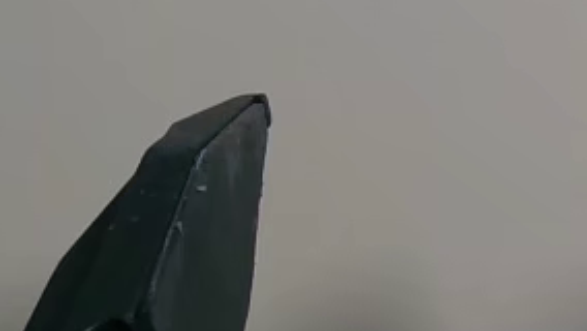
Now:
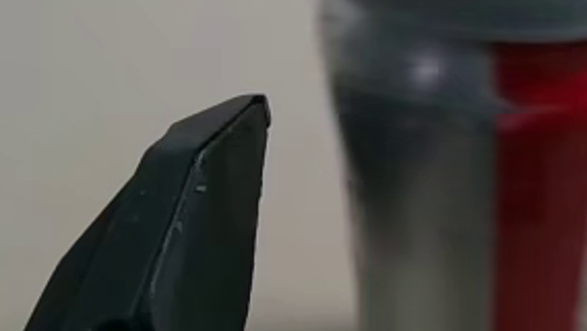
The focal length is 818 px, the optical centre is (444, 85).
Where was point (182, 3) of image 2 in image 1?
out of view
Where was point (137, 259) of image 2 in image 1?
on the gripper
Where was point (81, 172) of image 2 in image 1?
out of view
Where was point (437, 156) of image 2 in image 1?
moved
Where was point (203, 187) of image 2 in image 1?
on the gripper
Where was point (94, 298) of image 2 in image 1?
on the gripper
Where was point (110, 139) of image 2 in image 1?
out of view
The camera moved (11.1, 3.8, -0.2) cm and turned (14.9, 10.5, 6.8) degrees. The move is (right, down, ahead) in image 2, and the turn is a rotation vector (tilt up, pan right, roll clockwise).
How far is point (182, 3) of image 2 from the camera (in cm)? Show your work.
In image 1: out of view, so can't triangulate
Estimated depth ≈ 29.6 cm
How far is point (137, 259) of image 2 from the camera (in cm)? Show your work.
In image 1: it moves with the camera, so can't triangulate
Estimated depth ≈ 8.2 cm
